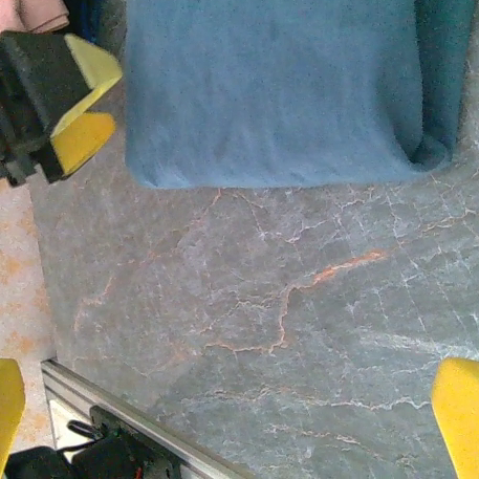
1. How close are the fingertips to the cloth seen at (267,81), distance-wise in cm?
Approximately 18.5 cm.
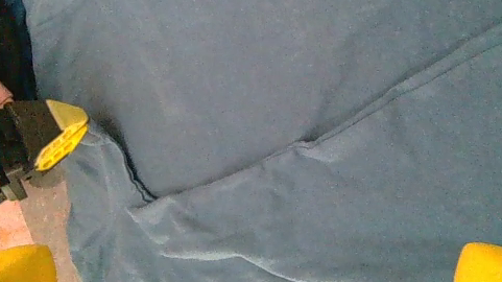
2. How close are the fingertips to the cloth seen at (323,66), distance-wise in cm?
Approximately 16.8 cm.
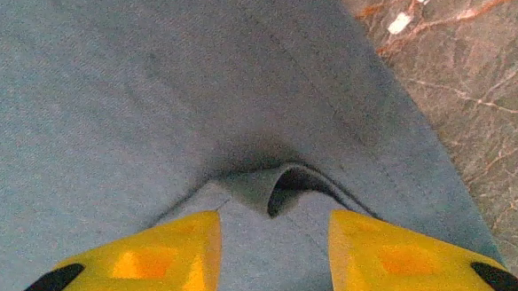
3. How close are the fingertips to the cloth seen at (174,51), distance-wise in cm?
Approximately 5.4 cm.
